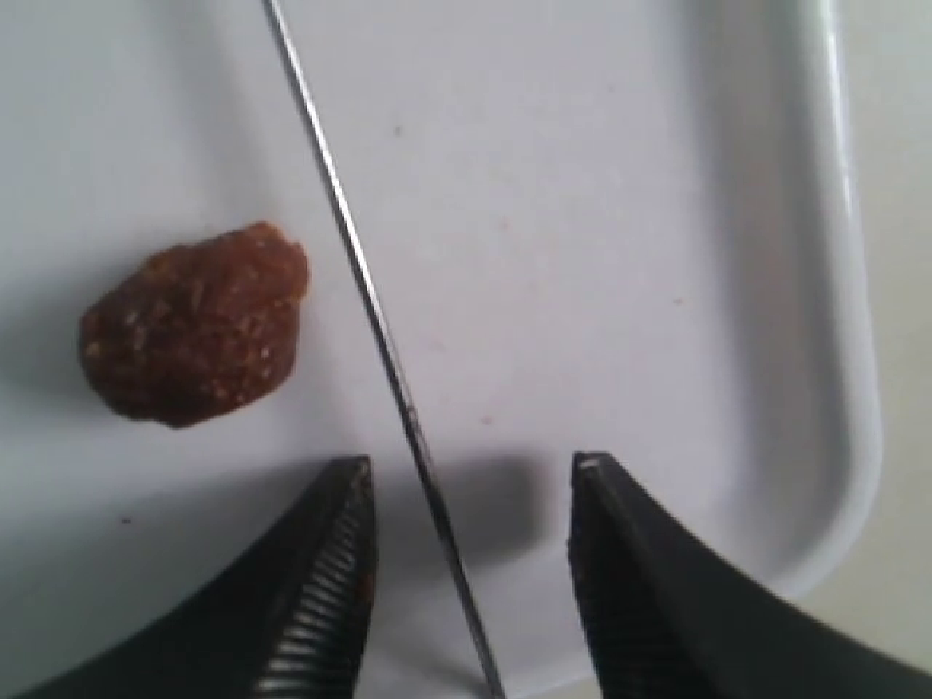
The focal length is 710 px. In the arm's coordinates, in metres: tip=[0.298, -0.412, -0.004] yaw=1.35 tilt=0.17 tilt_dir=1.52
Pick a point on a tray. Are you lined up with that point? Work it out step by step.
Tray: at (600, 192)
Where the gripper would land: (468, 492)
Offset right in the image ≈ 0.021 m
Offset up in the image ≈ 0.051 m
Image right, in the arm's axes = (cos(yaw), sin(yaw)) = (cos(1.35), sin(1.35)) = (0.219, 0.976)
Image up, in the arm's axes = (-sin(yaw), cos(yaw)) = (-0.976, 0.219)
Move = offset right * image right + offset up * image up = 0.021 * (0.219, 0.976) + 0.051 * (-0.976, 0.219) = (-0.045, 0.032) m
Target = tip + move = (0.298, -0.412) + (-0.045, 0.032) = (0.253, -0.380) m
Length of the move = sqrt((-0.045)^2 + 0.032^2) = 0.055 m
Lined up (within 0.02 m)? 0.055 >= 0.02, so no
